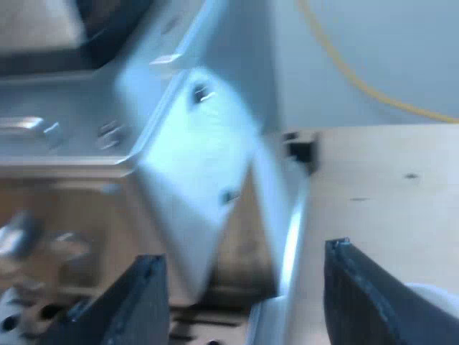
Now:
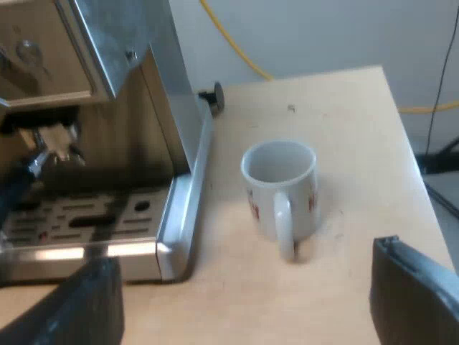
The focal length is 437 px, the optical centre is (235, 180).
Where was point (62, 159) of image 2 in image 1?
hidden
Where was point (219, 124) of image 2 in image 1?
[314, 188]
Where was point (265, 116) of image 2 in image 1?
[374, 183]
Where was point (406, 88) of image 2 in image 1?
out of view
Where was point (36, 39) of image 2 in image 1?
[83, 231]
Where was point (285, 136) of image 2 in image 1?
[404, 224]
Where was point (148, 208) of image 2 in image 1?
out of view
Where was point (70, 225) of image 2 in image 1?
out of view
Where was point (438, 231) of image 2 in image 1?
out of view
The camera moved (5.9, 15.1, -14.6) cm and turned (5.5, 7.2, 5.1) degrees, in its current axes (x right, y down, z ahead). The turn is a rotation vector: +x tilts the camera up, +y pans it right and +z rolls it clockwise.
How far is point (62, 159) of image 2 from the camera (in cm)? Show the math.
Match in image 1: hidden, so can't triangulate
Depth ≈ 48.1 cm
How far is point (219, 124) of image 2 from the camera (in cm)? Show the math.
Match in image 1: (314, 188)
Lens distortion: small
Without the rotation = (314, 188) rotated by (-5.5, -7.2, -5.1) degrees = (261, 225)
Shift in y = 225 - 124 = 101 px
Pixels from centre = 225 - 180 = 45 px
Depth = (focal length · move down - pixels from centre · move ahead) / shift = (437 · 15.1 - 45 · (-14.6)) / 101 = (6598.7 - (-657)) / 101 = 7255.7 / 101 = 71.8 cm
